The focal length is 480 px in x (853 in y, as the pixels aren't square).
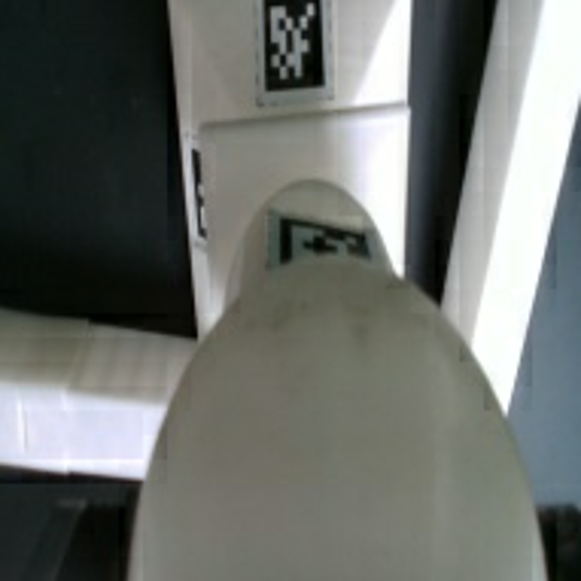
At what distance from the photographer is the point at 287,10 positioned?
16.3 centimetres

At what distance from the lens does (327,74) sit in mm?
161

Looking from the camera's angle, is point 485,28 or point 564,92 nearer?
point 564,92

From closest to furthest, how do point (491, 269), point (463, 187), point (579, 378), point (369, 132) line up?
point (369, 132) < point (491, 269) < point (463, 187) < point (579, 378)

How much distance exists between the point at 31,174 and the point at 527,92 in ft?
0.599

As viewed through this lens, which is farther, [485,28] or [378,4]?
[485,28]

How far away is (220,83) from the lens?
0.516ft

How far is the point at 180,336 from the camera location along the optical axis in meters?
0.210

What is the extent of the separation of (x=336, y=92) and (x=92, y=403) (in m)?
0.109

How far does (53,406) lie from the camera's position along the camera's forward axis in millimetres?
179

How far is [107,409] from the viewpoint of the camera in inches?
7.13

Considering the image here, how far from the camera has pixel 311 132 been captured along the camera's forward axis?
15.6 cm

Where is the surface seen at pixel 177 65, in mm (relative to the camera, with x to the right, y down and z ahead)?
(-37, -42, 160)

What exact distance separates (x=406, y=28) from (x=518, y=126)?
0.141ft

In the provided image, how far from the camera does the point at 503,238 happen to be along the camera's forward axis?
175mm

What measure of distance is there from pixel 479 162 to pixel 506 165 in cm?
2.0

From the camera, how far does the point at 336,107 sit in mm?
158

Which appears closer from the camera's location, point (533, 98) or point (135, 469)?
point (533, 98)

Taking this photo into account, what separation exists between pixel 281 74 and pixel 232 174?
0.97 inches

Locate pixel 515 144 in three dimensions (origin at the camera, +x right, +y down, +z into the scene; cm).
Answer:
(7.8, -2.9, 16.7)

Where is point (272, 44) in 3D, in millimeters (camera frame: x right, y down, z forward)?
(-6, -46, 160)

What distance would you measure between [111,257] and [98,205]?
13 mm

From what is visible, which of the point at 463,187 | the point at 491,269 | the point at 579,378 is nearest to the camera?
the point at 491,269
